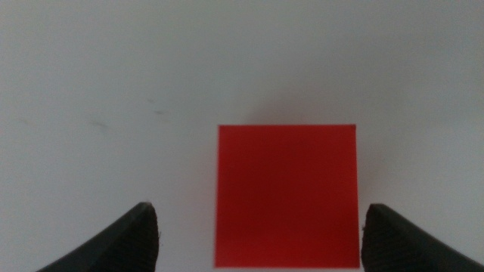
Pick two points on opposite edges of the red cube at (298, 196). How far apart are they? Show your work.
Actual span ≈ 4.9 cm
Edges: (216, 196), (357, 196)
Span in the image = 357 - 216 = 141 px
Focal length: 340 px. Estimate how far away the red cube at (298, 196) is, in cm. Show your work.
Distance from the camera = focal length × actual span / span in the image = 340 × 4.9 / 141 = 11.8 cm
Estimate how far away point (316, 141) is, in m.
0.123
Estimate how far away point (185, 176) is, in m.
0.170
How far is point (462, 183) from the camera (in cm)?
16.5
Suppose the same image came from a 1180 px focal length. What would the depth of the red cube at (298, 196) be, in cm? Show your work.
Distance from the camera = focal length × actual span / span in the image = 1180 × 4.9 / 141 = 41.0 cm
